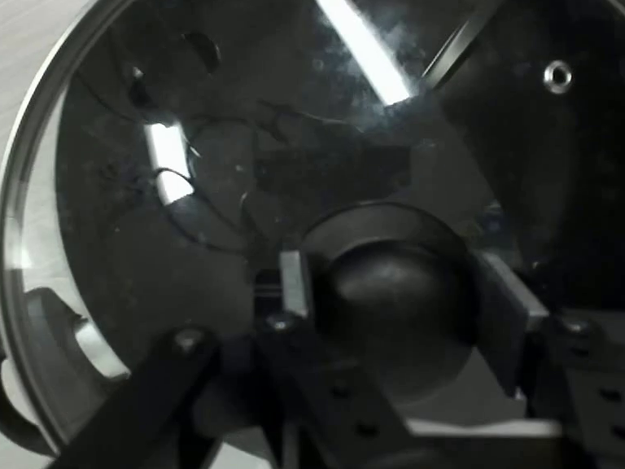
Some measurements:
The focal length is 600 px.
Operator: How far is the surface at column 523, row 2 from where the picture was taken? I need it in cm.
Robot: Estimated at 19.4 cm.
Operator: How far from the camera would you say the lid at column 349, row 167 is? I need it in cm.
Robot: Somewhere near 19.8 cm.
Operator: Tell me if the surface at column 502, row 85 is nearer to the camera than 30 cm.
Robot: Yep.
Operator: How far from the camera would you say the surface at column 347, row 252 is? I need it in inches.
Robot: About 6.4 in.
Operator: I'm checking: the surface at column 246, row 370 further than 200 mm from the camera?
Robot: Nope.
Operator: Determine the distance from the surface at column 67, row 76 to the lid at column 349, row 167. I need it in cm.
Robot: ~9.7 cm
